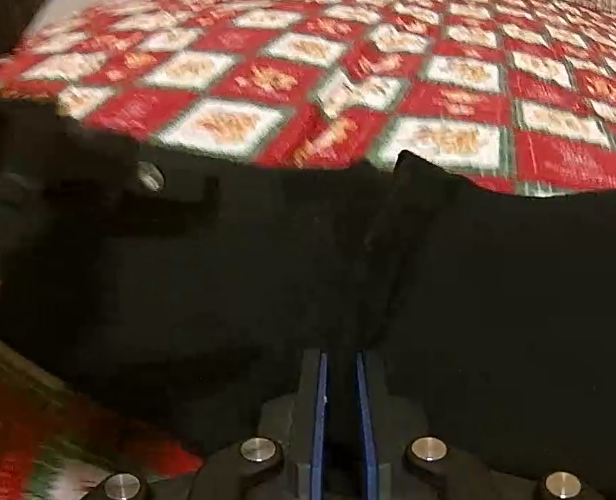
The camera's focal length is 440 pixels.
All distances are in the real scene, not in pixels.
Q: Quick check: how far is the spot at 127,453 from the spot at 574,71? Answer in a sentence.
A: The distance separating the spot at 127,453 and the spot at 574,71 is roughly 595 millimeters.
Q: How far apart are the spot at 178,1 and the spot at 229,50 in real space, point to point? Answer in a sentence.
A: As the crow flies, the spot at 178,1 to the spot at 229,50 is 419 millimeters.
Q: Let me know the depth of the spot at 574,71. Answer in a sentence.
A: The spot at 574,71 lies at roughly 454 millimeters from the camera.
Q: What's the distance between the spot at 551,119 and the spot at 54,398? Answer in a sentence.
A: The actual distance between the spot at 551,119 and the spot at 54,398 is close to 392 millimeters.
Q: Give the depth of the spot at 229,50 relative to the camera. Answer in a sentence.
A: From the lens, the spot at 229,50 is about 446 millimeters away.
Q: i need the depth for the spot at 178,1
Answer in a sentence.
A: Along the camera's viewing axis, the spot at 178,1 is 729 millimeters out.
